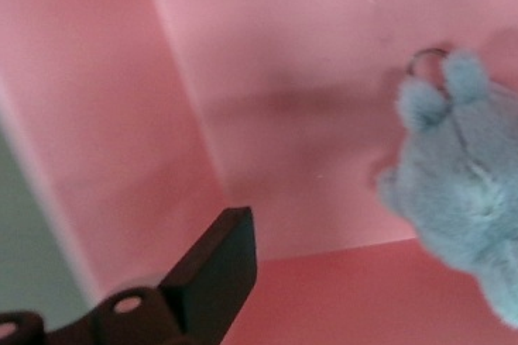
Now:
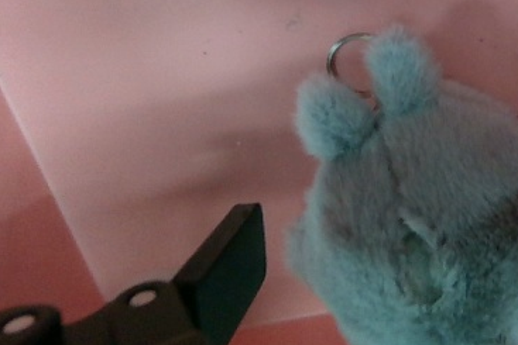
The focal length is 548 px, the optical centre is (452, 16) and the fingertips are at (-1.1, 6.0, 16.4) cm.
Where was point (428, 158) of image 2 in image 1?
[483, 130]
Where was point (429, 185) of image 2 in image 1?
[485, 146]
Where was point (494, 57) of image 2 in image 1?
out of view
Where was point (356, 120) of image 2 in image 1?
[437, 106]
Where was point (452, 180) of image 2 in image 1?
[498, 144]
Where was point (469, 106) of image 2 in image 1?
[507, 99]
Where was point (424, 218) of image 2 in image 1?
[482, 166]
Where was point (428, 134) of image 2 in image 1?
[483, 116]
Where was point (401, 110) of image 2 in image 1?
[465, 101]
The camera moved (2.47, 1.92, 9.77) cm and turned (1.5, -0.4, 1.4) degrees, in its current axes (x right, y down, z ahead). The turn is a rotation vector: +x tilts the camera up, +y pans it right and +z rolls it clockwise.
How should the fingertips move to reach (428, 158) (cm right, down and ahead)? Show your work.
Match in image 1: (483, 130)
Lens distortion: small
Without the rotation = (483, 130) rotated by (-1.5, 0.4, -1.4) degrees = (490, 144)
Shift in x = 490 - 428 = 62 px
Pixels from centre = 490 - 452 = 38 px
Depth = (focal length * move right - pixels from centre * move ahead) / shift = (548 * 2.47 - 38 * 9.77) / 62 = (1353.56 - 371.26) / 62 = 982.3 / 62 = 15.8 cm
Right of the camera = (x - centre x) * depth / focal length = (428 - 452) * 15.8 / 548 = -0.7 cm
Down from the camera = (y - centre y) * depth / focal length = (158 - 16) * 15.8 / 548 = 4.1 cm
From the fingertips = (right, down, depth) - fingertips = (-0.7, 4.1, 15.8) - (-1.1, 6.0, 16.4) = (0.4, -1.9, -0.6) cm
Between the fingers? no
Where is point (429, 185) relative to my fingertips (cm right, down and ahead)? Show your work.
Match in image 1: (485, 146)
Lens distortion: small
Without the rotation = (485, 146) rotated by (-1.5, 0.4, -1.4) degrees = (492, 160)
Shift in x = 492 - 429 = 63 px
Pixels from centre = 492 - 452 = 40 px
Depth = (focal length * move right - pixels from centre * move ahead) / shift = (548 * 2.47 - 40 * 9.77) / 63 = (1353.56 - 390.8) / 63 = 962.76 / 63 = 15.3 cm
Right of the camera = (x - centre x) * depth / focal length = (429 - 452) * 15.3 / 548 = -0.6 cm
Down from the camera = (y - centre y) * depth / focal length = (185 - 16) * 15.3 / 548 = 4.7 cm
From the fingertips = (right, down, depth) - fingertips = (-0.6, 4.7, 15.3) - (-1.1, 6.0, 16.4) = (0.5, -1.3, -1.1) cm
Between the fingers? maybe
